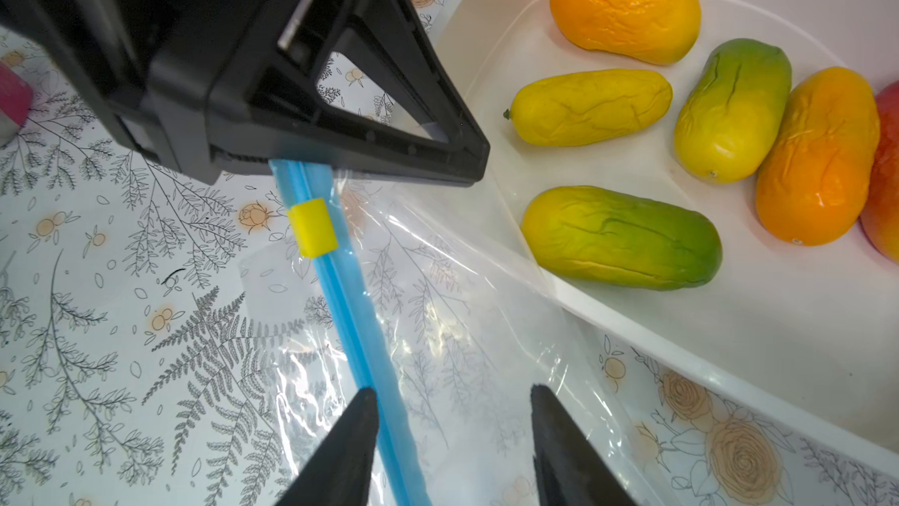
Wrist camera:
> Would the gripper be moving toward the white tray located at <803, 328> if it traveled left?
no
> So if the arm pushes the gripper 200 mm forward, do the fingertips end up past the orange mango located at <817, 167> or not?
yes
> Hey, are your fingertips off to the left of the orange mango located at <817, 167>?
yes
